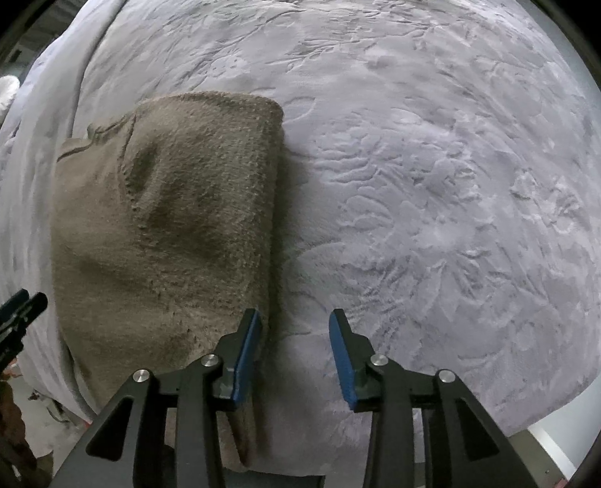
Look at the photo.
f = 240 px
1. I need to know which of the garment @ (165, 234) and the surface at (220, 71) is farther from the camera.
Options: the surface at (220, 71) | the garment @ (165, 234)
the surface at (220, 71)
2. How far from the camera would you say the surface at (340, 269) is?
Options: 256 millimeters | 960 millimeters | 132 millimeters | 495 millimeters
132 millimeters
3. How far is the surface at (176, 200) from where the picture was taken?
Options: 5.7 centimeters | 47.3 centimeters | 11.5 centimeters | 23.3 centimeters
11.5 centimeters
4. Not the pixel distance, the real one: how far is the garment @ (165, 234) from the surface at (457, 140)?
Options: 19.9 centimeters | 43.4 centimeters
19.9 centimeters
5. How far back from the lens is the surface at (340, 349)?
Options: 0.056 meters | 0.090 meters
0.090 meters
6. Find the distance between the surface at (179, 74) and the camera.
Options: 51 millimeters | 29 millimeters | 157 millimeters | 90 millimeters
157 millimeters
